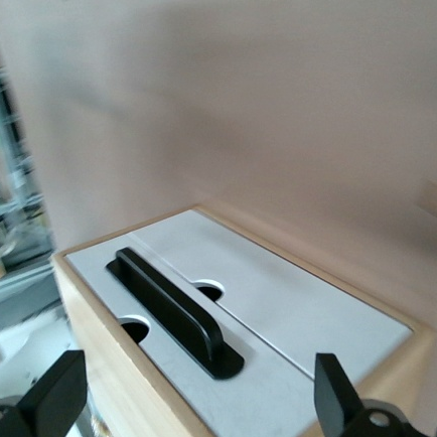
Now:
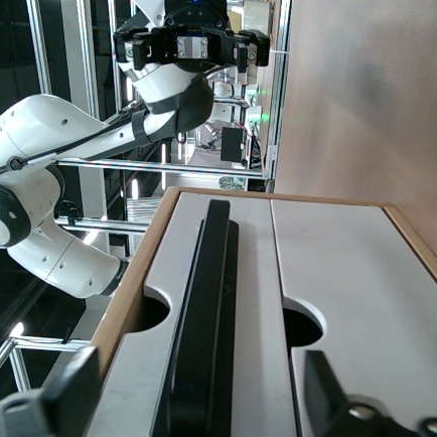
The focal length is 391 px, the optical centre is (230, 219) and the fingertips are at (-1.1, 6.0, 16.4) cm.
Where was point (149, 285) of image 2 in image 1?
[120, 317]
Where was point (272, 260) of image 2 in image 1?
[167, 268]
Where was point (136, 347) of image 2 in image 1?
[152, 344]
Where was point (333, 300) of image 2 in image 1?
[213, 271]
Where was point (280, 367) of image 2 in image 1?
[220, 307]
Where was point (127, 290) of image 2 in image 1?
[113, 325]
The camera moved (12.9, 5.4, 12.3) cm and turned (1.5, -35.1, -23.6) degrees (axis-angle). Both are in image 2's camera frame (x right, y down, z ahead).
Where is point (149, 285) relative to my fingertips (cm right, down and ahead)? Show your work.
Match in image 1: (120, 317)
Lens distortion: small
With the camera's turn undone = (120, 317) rotated by (-1.5, 35.1, 23.6) degrees = (327, 325)
Parallax in x = 327 - 149 = 178 px
Pixels from centre = 327 - 230 = 97 px
Depth = (focal length * move right - pixels from centre * move ahead) / parallax = (391 * 12.9 - 97 * 12.3) / 178 = (5043.9 - 1193.1) / 178 = 3850.8 / 178 = 21.6 cm
Right of the camera = (x - centre x) * depth / focal length = (149 - 230) * 21.6 / 391 = -4.5 cm
Down from the camera = (y - centre y) * depth / focal length = (285 - 219) * 21.6 / 391 = 3.6 cm
Offset = (right, down, depth) - fingertips = (-4.5, 3.6, 21.6) - (-1.1, 6.0, 16.4) = (-3.4, -2.4, 5.2) cm
Is that point where the fingertips would close? no
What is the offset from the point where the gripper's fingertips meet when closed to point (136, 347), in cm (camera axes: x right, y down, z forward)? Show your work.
Match in image 1: (152, 344)
Lens distortion: small
With the camera's turn undone = (152, 344) rotated by (-1.5, 35.1, 23.6) degrees = (345, 367)
Parallax in x = 345 - 136 = 209 px
Pixels from centre = 345 - 230 = 115 px
Depth = (focal length * move right - pixels from centre * move ahead) / parallax = (391 * 12.9 - 115 * 12.3) / 209 = (5043.9 - 1414.5) / 209 = 3629.4 / 209 = 17.4 cm
Right of the camera = (x - centre x) * depth / focal length = (136 - 230) * 17.4 / 391 = -4.2 cm
Down from the camera = (y - centre y) * depth / focal length = (347 - 219) * 17.4 / 391 = 5.7 cm
Offset = (right, down, depth) - fingertips = (-4.2, 5.7, 17.4) - (-1.1, 6.0, 16.4) = (-3.1, -0.3, 1.0) cm
Is that point where the fingertips would close? maybe
